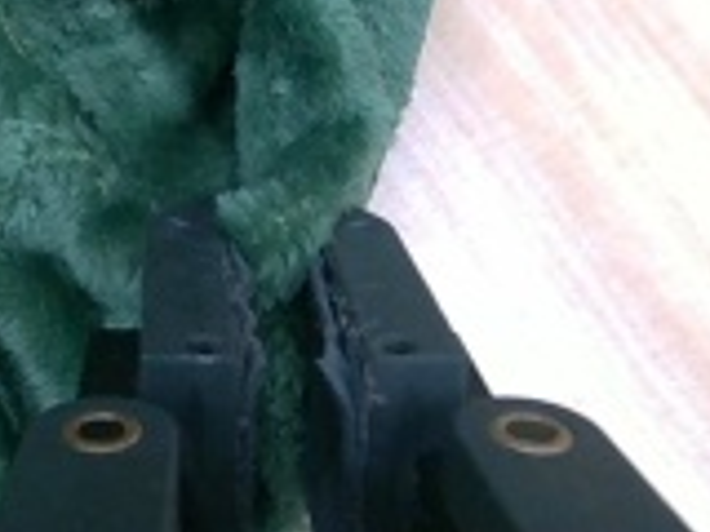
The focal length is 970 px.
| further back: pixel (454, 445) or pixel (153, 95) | Pixel (153, 95). |
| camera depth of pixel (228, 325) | 8.0 centimeters. |
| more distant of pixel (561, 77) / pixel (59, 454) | Pixel (561, 77). |
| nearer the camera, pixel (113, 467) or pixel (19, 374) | Pixel (113, 467). |
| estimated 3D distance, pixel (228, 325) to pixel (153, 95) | 4.5 centimeters. |
